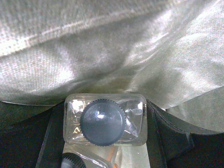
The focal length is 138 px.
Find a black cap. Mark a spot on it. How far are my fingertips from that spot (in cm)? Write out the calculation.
Where the fingertips would meet: pixel (106, 102), depth ≈ 14.9 cm
Black cap: pixel (105, 120), depth ≈ 9.4 cm
Forward = object depth − fingertip depth = 9.4 − 14.9 = -5.5 cm
Right of the fingertips ≈ 0.2 cm
Down from the fingertips ≈ 0.6 cm
Distance = √(forward² + right² + down²) = √((-5.5)² + 0.2² + 0.6²) = 5.5 cm
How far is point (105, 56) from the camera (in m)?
0.093
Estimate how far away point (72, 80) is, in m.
0.103
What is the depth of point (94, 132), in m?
0.093
